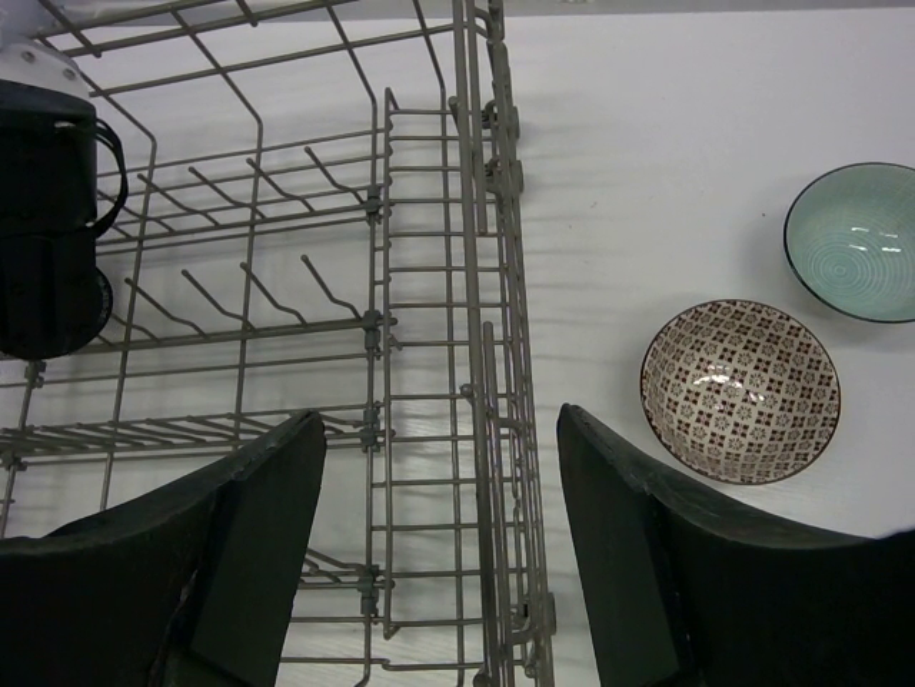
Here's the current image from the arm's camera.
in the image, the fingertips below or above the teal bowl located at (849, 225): below
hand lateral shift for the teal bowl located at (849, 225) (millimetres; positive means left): -277
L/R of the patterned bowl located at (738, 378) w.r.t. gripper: right
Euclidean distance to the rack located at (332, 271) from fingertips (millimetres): 343
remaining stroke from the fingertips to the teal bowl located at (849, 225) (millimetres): 232
